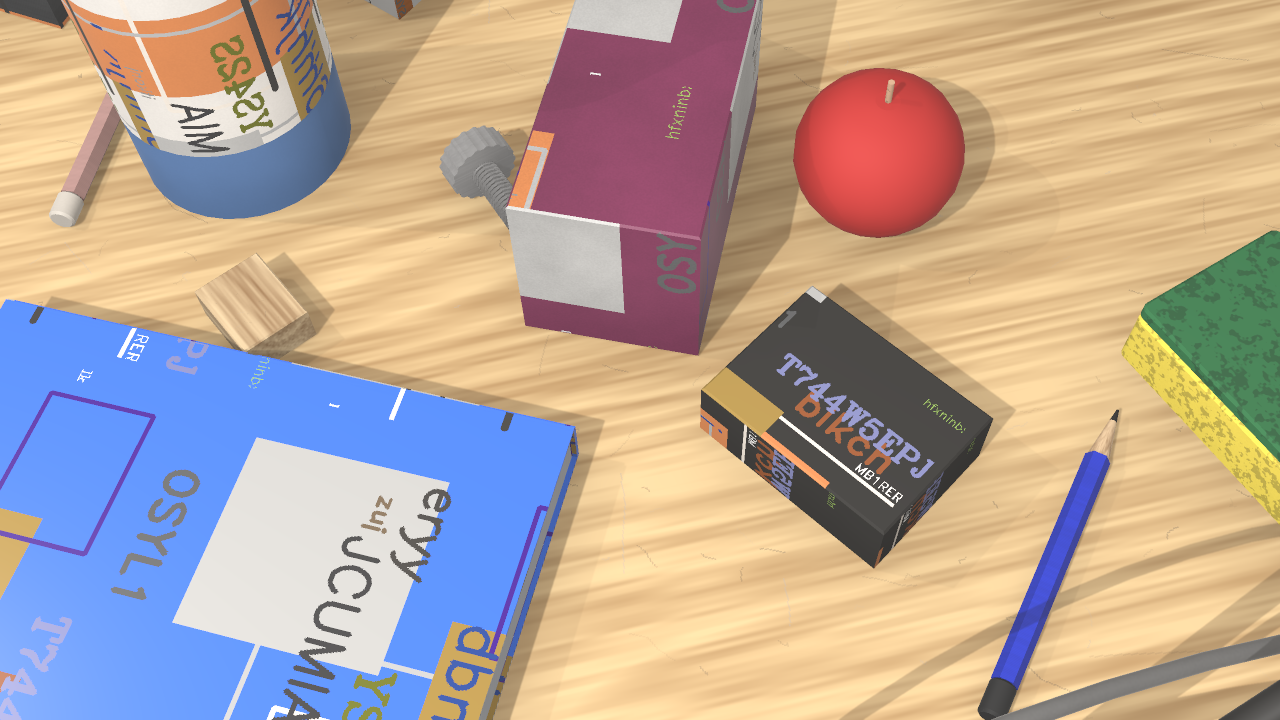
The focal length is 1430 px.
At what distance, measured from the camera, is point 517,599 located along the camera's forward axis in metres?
0.475

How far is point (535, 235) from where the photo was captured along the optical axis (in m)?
0.502

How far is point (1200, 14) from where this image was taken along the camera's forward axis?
63.4 centimetres

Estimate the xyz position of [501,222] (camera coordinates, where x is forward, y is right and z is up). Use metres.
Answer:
(0.583, -0.057, 0.056)

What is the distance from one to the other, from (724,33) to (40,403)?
28.5 centimetres

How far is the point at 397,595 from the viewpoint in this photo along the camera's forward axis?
1.563 feet

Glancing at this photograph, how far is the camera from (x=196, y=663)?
46.6 centimetres

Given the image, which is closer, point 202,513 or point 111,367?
point 202,513

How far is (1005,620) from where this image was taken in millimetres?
490

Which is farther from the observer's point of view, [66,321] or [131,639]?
[66,321]

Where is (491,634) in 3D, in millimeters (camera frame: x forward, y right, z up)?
(468, -49, -90)

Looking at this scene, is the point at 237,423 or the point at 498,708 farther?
the point at 237,423

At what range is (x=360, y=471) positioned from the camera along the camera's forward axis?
501mm

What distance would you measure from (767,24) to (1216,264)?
224 mm

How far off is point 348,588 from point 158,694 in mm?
68

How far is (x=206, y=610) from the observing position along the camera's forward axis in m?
0.475

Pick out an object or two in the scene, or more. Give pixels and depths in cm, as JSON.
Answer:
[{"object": "box", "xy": [843, 424], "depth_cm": 49.7}, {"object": "pencil", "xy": [1048, 577], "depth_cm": 48.9}]

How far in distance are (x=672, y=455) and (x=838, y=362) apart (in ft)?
0.230
